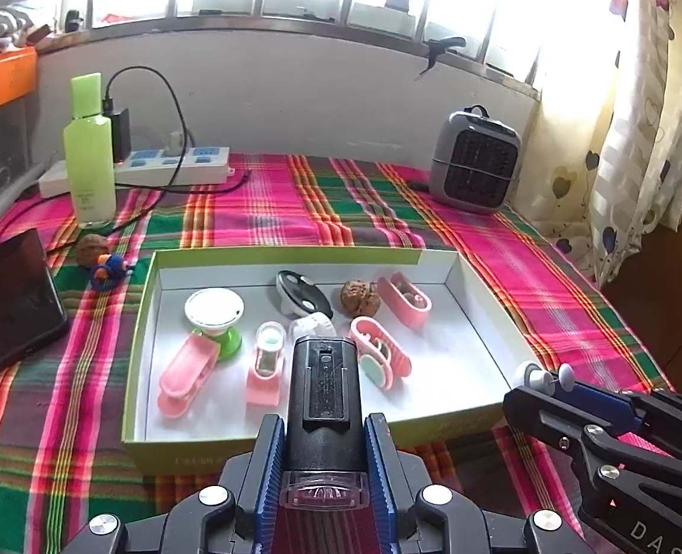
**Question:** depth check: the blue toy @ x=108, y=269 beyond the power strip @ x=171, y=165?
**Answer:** No

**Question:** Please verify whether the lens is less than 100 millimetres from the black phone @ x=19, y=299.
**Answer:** No

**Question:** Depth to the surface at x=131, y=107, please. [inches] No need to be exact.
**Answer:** Looks like 19 inches.

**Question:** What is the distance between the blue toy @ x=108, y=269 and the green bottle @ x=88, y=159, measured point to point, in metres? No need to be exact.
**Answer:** Estimated: 0.13 metres.

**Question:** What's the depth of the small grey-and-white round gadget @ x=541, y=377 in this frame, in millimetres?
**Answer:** Maybe 147 millimetres.

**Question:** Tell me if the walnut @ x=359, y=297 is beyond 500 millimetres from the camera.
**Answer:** No

